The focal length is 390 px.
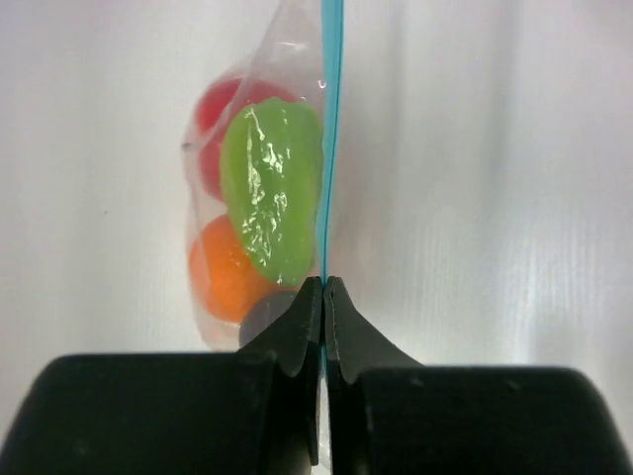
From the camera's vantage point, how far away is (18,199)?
354mm

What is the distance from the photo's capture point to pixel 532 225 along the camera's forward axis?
0.25 meters

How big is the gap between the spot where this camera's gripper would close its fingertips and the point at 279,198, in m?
0.05

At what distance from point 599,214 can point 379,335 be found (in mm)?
222

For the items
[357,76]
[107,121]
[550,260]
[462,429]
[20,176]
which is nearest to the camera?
[462,429]

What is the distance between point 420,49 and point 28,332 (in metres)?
0.42

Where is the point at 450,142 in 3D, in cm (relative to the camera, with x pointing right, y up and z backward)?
(8.6, 6.3, -25.7)

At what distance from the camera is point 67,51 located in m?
0.33

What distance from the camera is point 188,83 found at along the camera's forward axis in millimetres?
303

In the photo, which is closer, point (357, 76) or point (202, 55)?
point (357, 76)

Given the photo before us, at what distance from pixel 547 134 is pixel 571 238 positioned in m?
0.07

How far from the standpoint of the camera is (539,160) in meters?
0.24

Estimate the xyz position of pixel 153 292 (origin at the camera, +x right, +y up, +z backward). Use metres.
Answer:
(-0.140, -0.045, -0.322)

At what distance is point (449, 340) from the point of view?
0.26 m

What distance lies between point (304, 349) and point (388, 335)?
0.676ft

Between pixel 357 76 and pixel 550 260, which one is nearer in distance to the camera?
pixel 550 260

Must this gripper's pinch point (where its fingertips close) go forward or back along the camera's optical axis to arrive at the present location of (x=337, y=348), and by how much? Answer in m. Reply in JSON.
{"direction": "back", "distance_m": 0.068}

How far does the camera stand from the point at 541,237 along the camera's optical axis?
24.6 cm

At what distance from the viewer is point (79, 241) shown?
339 millimetres

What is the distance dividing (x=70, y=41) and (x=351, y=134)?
10.35 inches

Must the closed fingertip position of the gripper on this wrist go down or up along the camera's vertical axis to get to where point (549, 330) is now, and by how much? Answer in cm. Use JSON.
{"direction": "down", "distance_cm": 4.0}

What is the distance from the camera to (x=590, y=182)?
23.7 centimetres

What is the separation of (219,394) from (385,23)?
0.29 meters

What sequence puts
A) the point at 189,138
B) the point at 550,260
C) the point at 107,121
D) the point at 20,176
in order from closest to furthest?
the point at 550,260 < the point at 189,138 < the point at 107,121 < the point at 20,176

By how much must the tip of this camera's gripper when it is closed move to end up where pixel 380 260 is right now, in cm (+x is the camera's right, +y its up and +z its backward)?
(4.0, 0.3, -12.4)

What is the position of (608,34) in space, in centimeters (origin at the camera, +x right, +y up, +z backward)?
(17.3, 12.3, -23.1)
